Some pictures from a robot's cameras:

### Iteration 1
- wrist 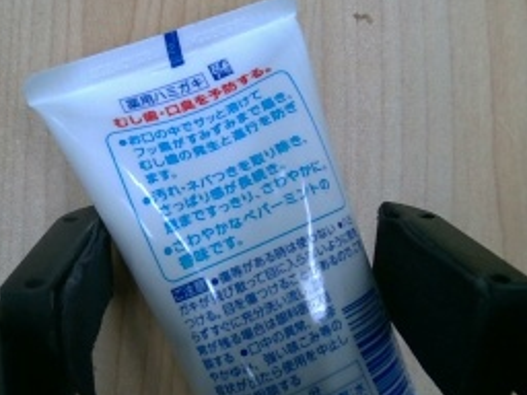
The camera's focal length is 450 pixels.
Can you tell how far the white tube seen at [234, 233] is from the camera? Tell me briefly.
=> 84 millimeters, roughly.
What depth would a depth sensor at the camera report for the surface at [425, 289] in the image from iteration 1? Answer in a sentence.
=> I'd say 77 millimeters.
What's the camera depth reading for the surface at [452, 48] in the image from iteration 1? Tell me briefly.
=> 120 millimeters, roughly.

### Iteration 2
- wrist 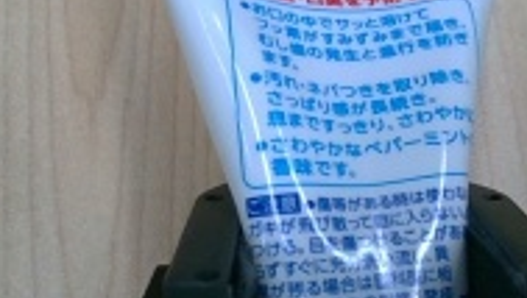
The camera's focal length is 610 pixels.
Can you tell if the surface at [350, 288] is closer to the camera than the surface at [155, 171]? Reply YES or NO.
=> YES
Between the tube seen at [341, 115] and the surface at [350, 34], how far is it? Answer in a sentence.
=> The distance is about 11 millimeters.
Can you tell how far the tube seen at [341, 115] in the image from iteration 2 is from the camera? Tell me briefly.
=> About 79 millimeters from the camera.

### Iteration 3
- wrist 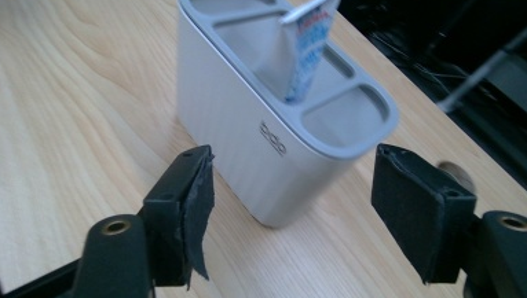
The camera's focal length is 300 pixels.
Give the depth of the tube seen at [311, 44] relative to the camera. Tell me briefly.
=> Depth: 145 millimeters.
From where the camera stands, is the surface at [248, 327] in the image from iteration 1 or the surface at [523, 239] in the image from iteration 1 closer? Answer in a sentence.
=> The surface at [248, 327] in the image from iteration 1 is the nearer one.
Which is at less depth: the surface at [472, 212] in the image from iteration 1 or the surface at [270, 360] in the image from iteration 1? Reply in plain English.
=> Going with the surface at [270, 360] in the image from iteration 1.
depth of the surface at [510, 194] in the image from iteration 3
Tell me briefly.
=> Approximately 339 millimeters.
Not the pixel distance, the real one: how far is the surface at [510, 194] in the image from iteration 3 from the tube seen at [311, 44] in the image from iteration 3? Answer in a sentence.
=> It comes to 343 millimeters.
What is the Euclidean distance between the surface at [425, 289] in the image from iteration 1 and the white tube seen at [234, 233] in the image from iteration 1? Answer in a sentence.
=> It comes to 34 millimeters.
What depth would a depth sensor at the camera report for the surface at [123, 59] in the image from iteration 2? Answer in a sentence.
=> It's about 125 millimeters away.
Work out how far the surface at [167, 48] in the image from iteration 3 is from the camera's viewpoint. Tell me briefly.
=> 316 millimeters, roughly.
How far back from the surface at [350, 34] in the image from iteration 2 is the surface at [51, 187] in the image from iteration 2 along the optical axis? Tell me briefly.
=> 39 millimeters farther.
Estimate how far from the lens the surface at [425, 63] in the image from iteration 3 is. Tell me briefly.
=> 1920 millimeters, roughly.
